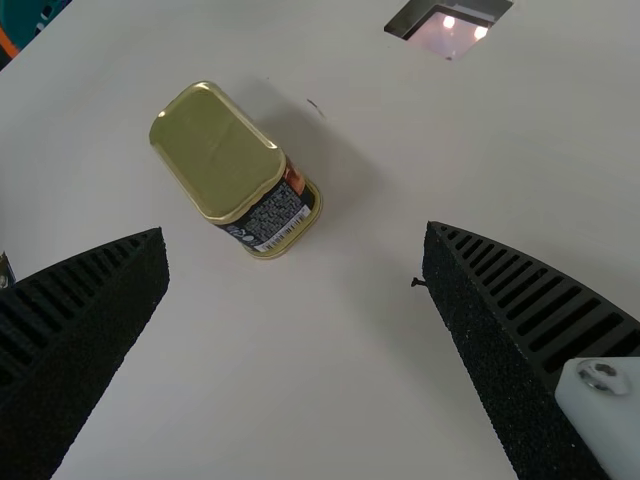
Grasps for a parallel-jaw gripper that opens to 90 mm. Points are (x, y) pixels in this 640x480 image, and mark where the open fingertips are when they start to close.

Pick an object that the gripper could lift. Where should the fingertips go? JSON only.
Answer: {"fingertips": [[191, 215], [284, 130]]}

